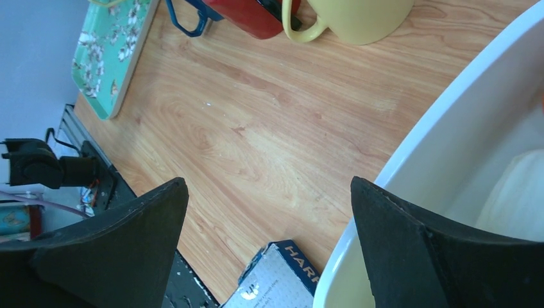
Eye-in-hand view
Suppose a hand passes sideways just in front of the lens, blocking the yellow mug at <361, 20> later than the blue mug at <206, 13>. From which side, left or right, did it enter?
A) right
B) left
B
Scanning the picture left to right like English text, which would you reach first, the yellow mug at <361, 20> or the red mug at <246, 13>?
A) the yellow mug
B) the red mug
B
